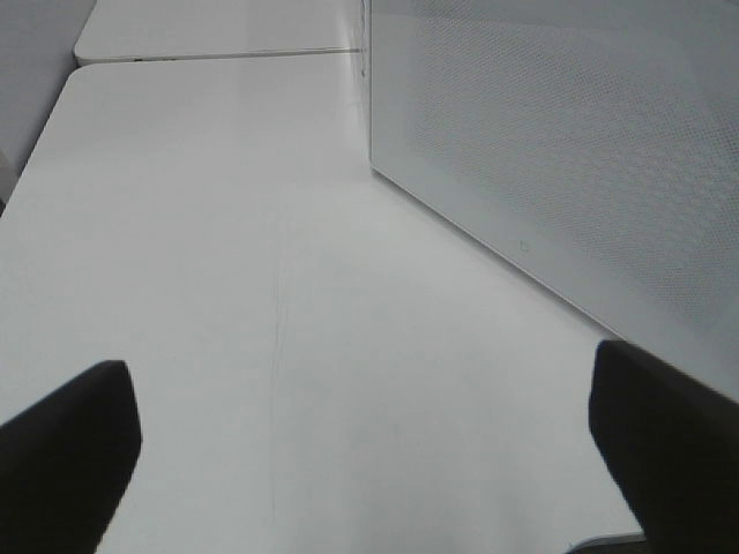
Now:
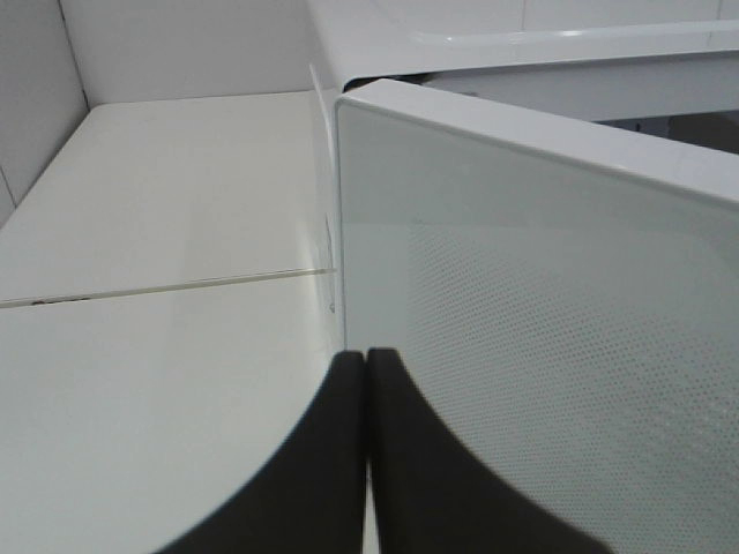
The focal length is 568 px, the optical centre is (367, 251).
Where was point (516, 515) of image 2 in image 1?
on the gripper
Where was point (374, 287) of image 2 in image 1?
[389, 25]
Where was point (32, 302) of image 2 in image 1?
[134, 60]
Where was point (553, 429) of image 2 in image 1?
[486, 109]
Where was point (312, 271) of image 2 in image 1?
[348, 50]
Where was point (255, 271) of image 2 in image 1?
[303, 47]
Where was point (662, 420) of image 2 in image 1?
[537, 89]
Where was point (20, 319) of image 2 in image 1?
[127, 71]
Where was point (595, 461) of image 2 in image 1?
[506, 125]
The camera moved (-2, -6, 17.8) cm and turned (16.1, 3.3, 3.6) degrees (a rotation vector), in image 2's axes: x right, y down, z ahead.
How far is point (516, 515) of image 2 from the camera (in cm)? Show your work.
Match in image 1: it moves with the camera, so can't triangulate
Depth by eye ≈ 6.4 cm
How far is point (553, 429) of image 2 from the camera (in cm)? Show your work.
Match in image 1: (486, 109)
Lens distortion: small
Without the rotation = (486, 109) rotated by (-16.1, -3.3, -3.6) degrees = (445, 266)
Shift in y = 266 − 429 = -163 px
Pixels from centre = 266 − 251 = 15 px
Depth = (focal length × move down − pixels from centre × move ahead) ÷ shift = (568 × (-6) − 15 × 17.8) ÷ (-163) = (-3408 − 267) ÷ (-163) = -3675 ÷ (-163) = 22.5 cm
